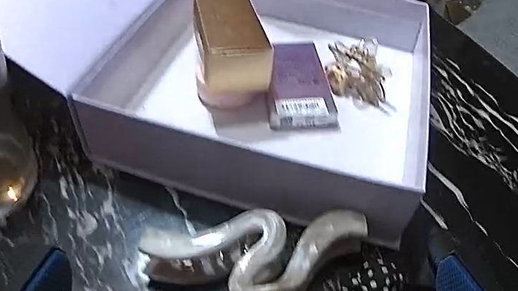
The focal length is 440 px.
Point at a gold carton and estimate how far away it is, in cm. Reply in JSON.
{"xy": [234, 45], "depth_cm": 29.3}
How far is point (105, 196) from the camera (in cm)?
28.2
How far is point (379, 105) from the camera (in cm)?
35.0
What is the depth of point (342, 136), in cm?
32.6
